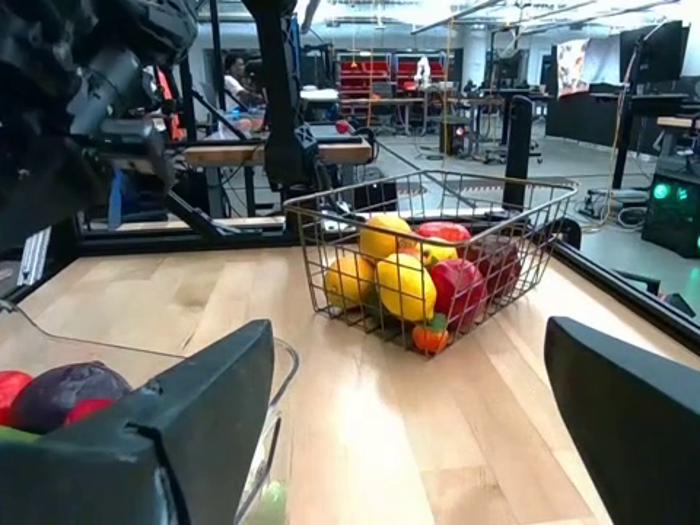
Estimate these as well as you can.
(1) Out of the point at <519, 60> and the point at <477, 350>, which is closer in?
Solution: the point at <477, 350>
(2) Out of the point at <260, 330> and the point at <285, 159>, which is closer in?
Solution: the point at <260, 330>
(3) Out of the point at <35, 121> and the point at <664, 222>, which is closer in?
Solution: the point at <35, 121>
(4) So how far is the point at <664, 222> from the point at <35, 121>?
Solution: 151.5 in
(5) how far is it the point at <260, 330> to the point at <519, 60>
Solution: 201.8 in
(6) Checking: how far is the point at <665, 162> from my camera right now?
Solution: 137.8 in
